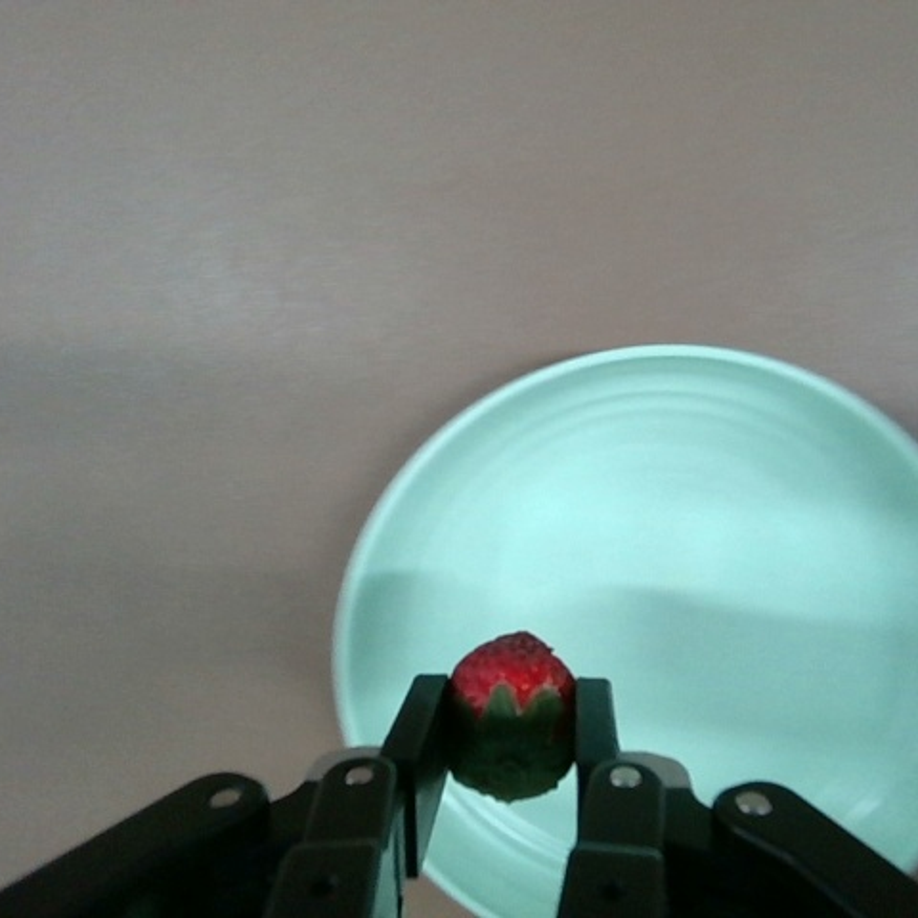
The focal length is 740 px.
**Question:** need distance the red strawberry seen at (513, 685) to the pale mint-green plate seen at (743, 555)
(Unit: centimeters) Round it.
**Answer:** roughly 12 cm

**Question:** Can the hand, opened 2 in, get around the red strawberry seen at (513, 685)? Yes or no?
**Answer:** yes

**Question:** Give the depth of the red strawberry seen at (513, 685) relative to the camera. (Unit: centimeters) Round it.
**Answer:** roughly 14 cm

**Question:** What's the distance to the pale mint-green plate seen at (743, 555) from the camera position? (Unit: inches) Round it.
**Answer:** roughly 9 in

